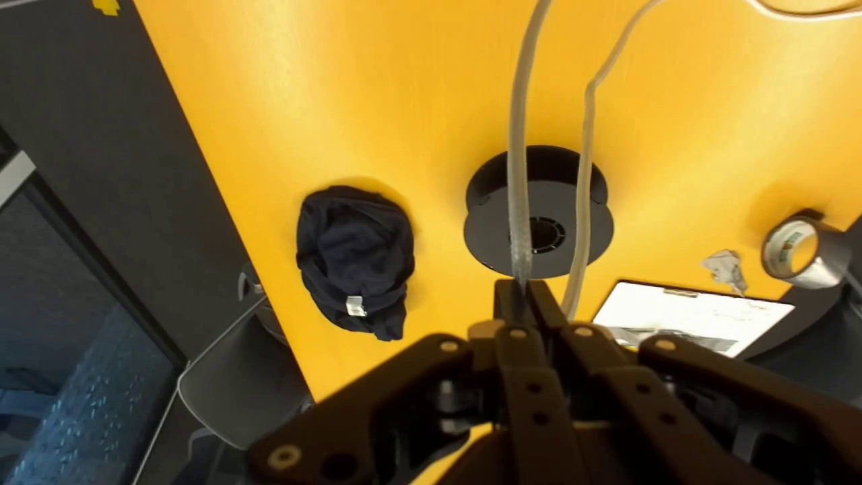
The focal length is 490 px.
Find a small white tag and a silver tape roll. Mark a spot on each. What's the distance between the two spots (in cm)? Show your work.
Small white tag: pixel (354, 300), depth ~ 79.0 cm
Silver tape roll: pixel (824, 271), depth ~ 63.8 cm
Offset across the image ~ 63.3 cm
Depth offset = 79.0 - 63.8 = 15.2 cm
Distance = sqrt(offset across the image**2 + depth offset**2) = sqrt(63.3**2 + 15.2**2) = 65.1 cm
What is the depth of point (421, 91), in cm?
60.3
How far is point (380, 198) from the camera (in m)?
0.747
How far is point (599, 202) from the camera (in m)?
0.623
